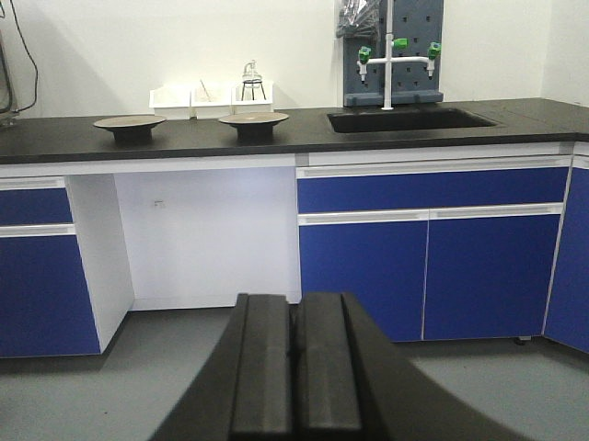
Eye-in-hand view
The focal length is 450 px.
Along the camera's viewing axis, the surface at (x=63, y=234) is 1.39 m out.
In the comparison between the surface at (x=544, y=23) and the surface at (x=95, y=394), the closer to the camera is the surface at (x=95, y=394).
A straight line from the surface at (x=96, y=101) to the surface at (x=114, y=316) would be 0.94 m long.
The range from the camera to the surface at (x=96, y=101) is 1.99 m.
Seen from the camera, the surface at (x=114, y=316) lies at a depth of 1.67 m.
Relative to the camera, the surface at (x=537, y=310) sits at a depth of 1.49 m.
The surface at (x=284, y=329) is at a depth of 0.10 m.
